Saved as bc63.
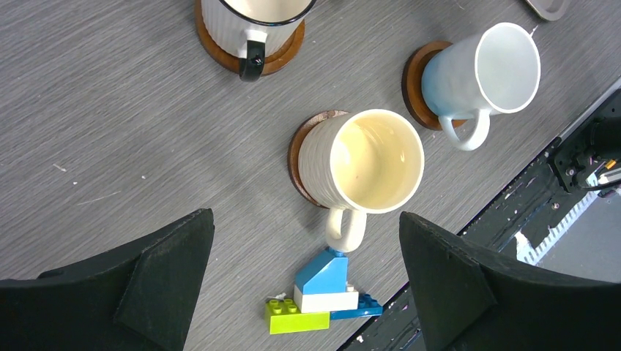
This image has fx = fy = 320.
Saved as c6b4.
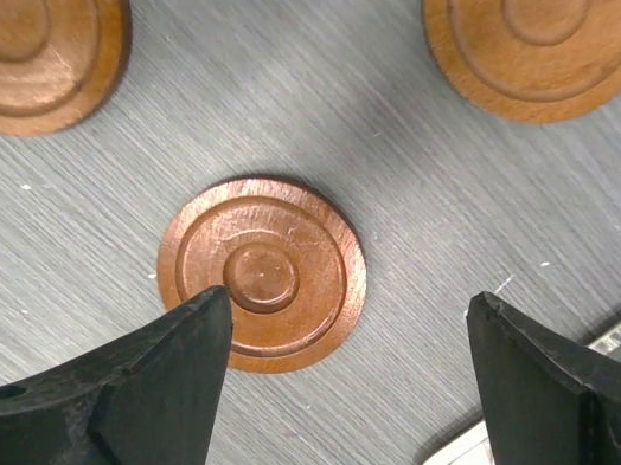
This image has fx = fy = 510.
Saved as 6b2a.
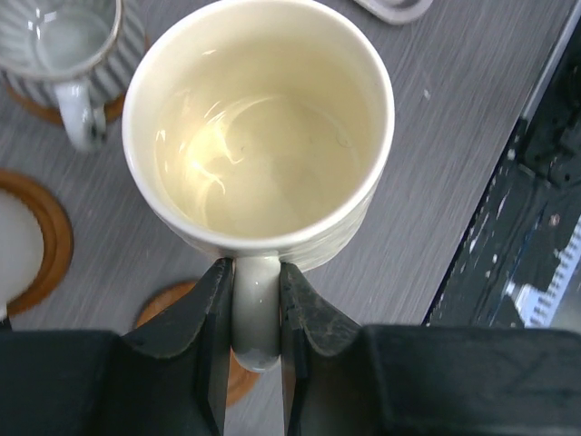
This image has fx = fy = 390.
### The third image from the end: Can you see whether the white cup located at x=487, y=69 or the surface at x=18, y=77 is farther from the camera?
the white cup located at x=487, y=69

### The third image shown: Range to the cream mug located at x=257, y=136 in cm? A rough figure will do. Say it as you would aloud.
nineteen centimetres

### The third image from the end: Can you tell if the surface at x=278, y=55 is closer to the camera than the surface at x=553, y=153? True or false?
true

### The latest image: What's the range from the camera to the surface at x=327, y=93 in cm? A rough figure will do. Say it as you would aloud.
seventeen centimetres

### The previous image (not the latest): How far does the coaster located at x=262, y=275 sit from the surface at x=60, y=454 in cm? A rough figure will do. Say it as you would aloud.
twenty-one centimetres

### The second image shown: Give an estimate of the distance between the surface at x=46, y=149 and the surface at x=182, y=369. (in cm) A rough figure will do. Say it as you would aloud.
twenty-one centimetres

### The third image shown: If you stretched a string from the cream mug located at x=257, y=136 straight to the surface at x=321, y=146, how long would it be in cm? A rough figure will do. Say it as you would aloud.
three centimetres

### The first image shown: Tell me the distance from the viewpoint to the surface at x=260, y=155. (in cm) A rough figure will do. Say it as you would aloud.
thirty-three centimetres

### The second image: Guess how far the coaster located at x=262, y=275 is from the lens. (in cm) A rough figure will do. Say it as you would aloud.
twenty-seven centimetres

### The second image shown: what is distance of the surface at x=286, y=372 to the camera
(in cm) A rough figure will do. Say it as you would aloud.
thirty centimetres

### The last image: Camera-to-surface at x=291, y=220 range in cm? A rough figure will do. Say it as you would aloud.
eighteen centimetres

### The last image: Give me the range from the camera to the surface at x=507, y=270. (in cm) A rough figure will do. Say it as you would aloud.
forty centimetres

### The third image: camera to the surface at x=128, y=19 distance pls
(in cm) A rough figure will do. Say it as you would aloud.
twenty-two centimetres

